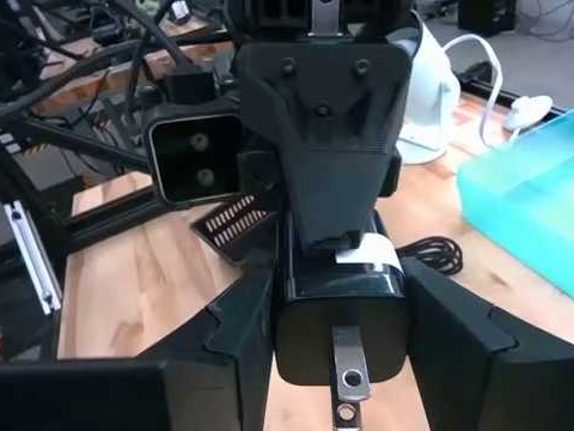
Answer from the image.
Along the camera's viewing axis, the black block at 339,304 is 0.087 m out.
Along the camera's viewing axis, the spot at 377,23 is 0.125 m out.
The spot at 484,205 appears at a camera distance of 0.403 m.
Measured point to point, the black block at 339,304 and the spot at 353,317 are 0.005 m apart.
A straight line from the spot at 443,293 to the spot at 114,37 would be 1.507 m long.
